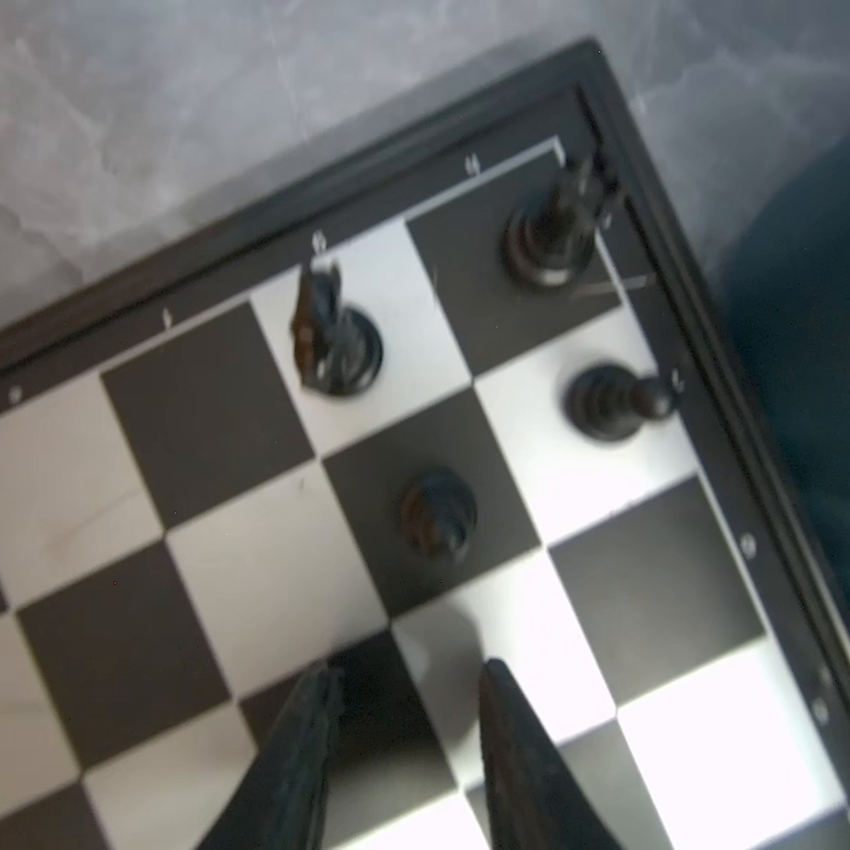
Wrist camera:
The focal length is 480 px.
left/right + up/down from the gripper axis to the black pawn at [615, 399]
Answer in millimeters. Move the gripper 38 millimeters right and 52 millimeters up.
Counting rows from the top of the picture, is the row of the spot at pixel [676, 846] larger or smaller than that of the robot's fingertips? The row number is larger for the spot at pixel [676, 846].
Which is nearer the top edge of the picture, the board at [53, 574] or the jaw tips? The board at [53, 574] is nearer the top of the picture than the jaw tips.
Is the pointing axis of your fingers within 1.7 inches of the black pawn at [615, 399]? no
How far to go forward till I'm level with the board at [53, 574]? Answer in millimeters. Looks like 16 millimeters.
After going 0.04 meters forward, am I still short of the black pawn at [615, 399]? no
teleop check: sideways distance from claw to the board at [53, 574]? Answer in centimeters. 7.4 centimeters left, more or less.
